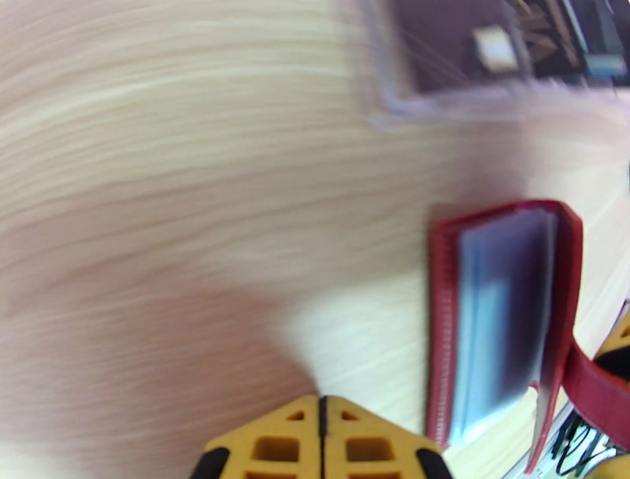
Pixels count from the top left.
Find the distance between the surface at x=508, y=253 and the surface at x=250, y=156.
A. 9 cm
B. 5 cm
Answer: A.
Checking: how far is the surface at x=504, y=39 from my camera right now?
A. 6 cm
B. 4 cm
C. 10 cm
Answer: A.
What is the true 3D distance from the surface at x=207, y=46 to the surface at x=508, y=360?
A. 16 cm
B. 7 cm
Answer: A.
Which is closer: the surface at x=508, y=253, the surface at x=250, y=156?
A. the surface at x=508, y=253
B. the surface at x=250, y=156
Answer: B.
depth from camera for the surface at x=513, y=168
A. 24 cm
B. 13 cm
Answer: B.
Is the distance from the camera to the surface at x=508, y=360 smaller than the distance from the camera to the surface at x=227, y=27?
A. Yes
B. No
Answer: B.
